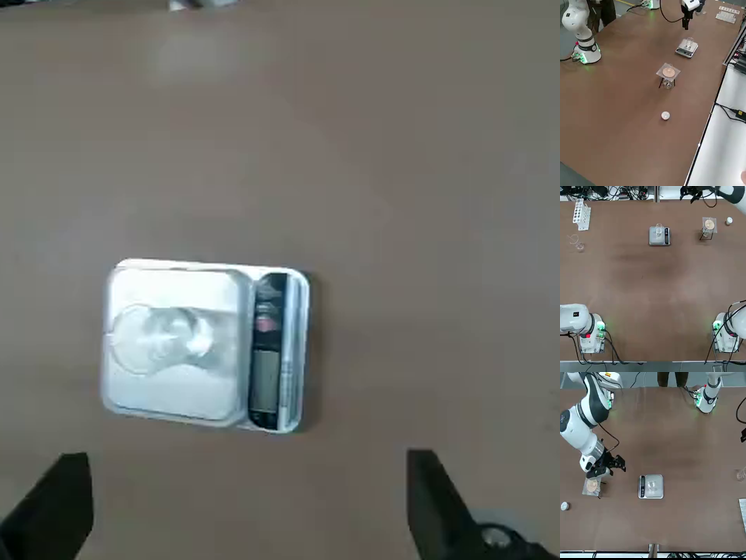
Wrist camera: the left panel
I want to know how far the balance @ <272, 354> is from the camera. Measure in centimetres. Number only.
48.6

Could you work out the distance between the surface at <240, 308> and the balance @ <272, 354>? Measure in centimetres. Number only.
5.0

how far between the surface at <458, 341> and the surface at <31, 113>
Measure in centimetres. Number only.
52.9

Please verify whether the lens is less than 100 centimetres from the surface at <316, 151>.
Yep.

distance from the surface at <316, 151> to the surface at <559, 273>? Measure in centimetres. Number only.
23.3

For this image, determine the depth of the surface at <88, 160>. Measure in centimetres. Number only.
58.9

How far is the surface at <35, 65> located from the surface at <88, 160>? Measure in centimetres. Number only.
14.5

